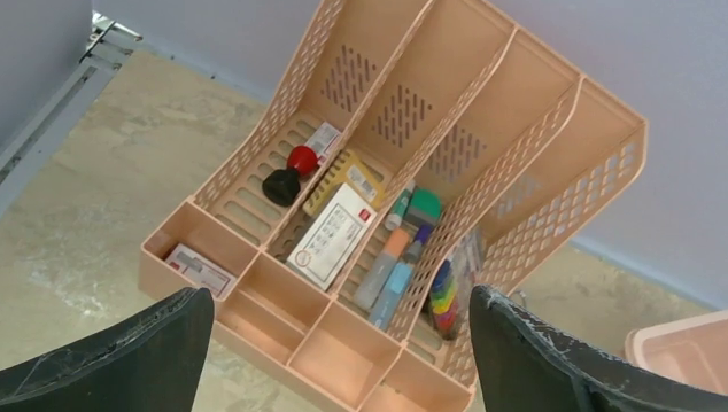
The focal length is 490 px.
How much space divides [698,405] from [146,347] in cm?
9.6

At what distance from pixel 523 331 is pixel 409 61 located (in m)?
0.482

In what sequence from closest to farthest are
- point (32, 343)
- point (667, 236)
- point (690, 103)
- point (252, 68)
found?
point (32, 343) → point (690, 103) → point (252, 68) → point (667, 236)

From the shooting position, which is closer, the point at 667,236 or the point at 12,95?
the point at 12,95

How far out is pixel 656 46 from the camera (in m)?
0.513

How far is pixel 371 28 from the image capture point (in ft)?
1.768

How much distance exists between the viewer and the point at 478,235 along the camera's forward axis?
2.010 feet

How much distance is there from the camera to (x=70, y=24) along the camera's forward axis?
583 millimetres

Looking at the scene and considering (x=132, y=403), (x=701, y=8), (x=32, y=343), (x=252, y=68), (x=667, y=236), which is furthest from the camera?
(x=667, y=236)

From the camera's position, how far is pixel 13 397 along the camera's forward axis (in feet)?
0.218

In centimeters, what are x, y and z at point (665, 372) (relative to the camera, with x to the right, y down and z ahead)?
(43.2, 23.8, 69.5)

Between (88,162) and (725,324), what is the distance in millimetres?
770

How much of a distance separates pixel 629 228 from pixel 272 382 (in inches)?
22.64

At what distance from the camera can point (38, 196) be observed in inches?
19.08

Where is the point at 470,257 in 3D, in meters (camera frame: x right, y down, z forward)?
(0.128, 0.063, 0.596)

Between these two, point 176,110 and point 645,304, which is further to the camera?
point 645,304

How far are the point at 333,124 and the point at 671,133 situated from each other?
42.0cm

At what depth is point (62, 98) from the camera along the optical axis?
573mm

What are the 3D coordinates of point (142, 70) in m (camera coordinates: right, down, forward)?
(-0.275, -0.168, 0.612)

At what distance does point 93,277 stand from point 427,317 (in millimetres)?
361

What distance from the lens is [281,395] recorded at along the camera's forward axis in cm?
48.0

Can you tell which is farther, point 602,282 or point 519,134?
point 602,282

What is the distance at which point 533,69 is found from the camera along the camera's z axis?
0.494m
